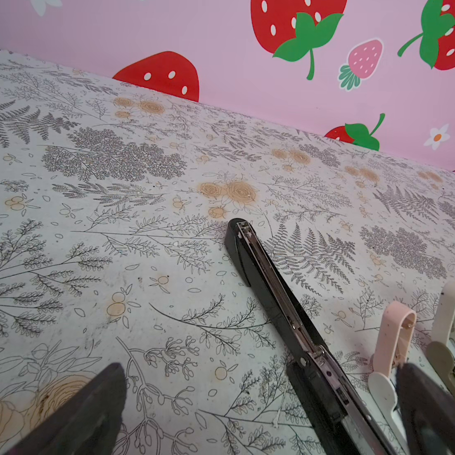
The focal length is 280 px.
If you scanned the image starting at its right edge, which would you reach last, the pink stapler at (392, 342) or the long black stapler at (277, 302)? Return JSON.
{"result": "the long black stapler"}
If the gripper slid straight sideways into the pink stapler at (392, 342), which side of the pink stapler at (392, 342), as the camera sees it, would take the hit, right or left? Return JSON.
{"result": "left"}
